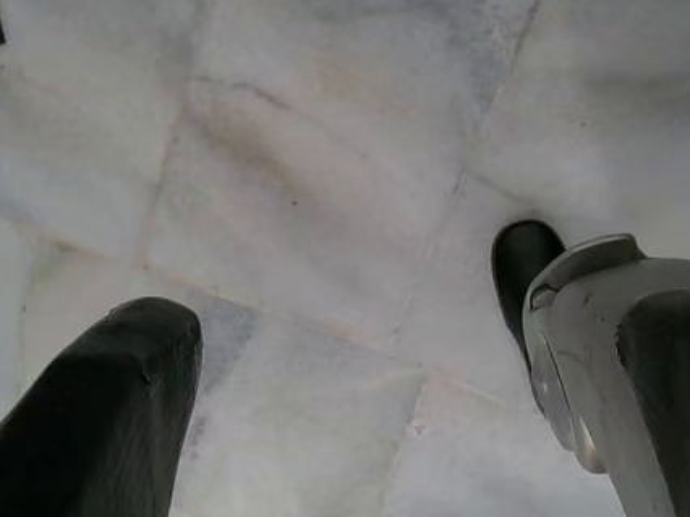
Is the spot at 431,324 at less than 30 in from the camera? (yes/no) -> yes
What's the camera's distance to the spot at 284,409? Tell me briefly. -> In camera coordinates, the spot at 284,409 has a depth of 26.3 in.
Is the spot at 60,389 set back farther from the camera than the spot at 180,169? (yes/no) -> no
Depth estimate for the spot at 70,7, please. Tell me briefly. -> Relative to the camera, the spot at 70,7 sits at a depth of 25.5 in.
i need the depth for the spot at 324,266
Tell me briefly. -> Relative to the camera, the spot at 324,266 sits at a depth of 25.2 in.
What's the distance to the spot at 316,457 from the camera position? Tell me briefly. -> Looking through the camera, the spot at 316,457 is about 26.4 in away.
The spot at 70,7 to the spot at 431,324, how far? Tell me briefly. -> The real-world distance between the spot at 70,7 and the spot at 431,324 is approximately 18.1 in.
